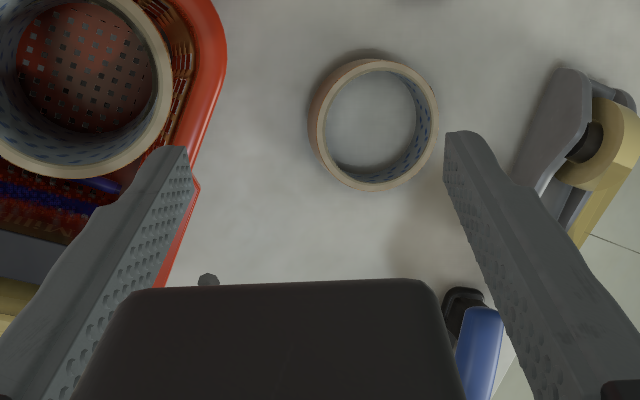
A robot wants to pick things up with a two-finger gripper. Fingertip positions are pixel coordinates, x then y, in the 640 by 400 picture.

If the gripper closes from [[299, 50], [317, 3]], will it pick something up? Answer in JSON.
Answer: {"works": false, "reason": "misses"}

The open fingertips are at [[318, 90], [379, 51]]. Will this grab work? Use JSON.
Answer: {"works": false, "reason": "finger_hits_object"}

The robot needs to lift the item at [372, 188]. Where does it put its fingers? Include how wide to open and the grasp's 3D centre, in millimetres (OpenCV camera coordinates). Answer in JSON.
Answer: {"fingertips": [[384, 91], [403, 49]], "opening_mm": 31, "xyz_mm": [51, -90, 362]}

